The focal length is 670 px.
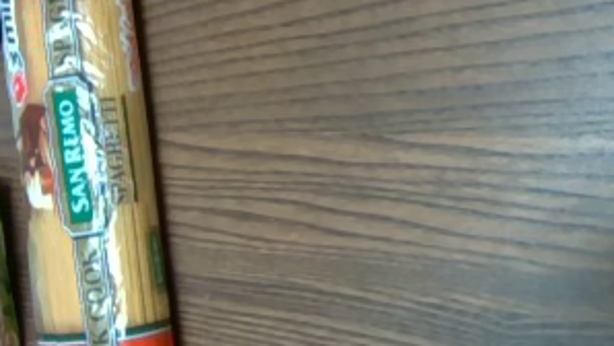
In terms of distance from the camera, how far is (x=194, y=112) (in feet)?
1.155

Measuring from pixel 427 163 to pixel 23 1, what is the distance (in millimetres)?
224

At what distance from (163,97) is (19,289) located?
15.9 centimetres

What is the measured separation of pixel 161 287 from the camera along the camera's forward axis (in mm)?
353

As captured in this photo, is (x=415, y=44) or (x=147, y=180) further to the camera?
(x=147, y=180)

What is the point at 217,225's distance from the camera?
0.347 m

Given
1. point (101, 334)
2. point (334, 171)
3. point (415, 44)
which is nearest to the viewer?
point (415, 44)

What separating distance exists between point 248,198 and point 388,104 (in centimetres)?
8.8

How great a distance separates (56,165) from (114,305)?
0.249 ft

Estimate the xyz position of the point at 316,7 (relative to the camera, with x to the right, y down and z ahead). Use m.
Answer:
(0.005, -0.077, 0.312)

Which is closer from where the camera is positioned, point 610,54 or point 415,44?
point 610,54

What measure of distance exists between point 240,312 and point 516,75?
17.8 centimetres

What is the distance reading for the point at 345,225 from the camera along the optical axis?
12.12 inches

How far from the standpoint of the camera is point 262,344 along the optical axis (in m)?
0.335

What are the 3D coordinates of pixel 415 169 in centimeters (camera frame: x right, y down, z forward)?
(4.8, -0.1, 28.9)

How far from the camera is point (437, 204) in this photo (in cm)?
28.4

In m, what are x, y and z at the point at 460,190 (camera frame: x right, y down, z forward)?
(0.065, 0.007, 0.278)

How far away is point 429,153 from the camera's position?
285 millimetres

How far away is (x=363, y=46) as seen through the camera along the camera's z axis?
0.984 feet

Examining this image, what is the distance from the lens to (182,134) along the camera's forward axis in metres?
0.357

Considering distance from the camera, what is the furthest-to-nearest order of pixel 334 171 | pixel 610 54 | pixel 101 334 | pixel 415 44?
1. pixel 101 334
2. pixel 334 171
3. pixel 415 44
4. pixel 610 54

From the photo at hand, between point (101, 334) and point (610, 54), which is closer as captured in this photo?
point (610, 54)

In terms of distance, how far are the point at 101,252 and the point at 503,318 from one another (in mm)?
196
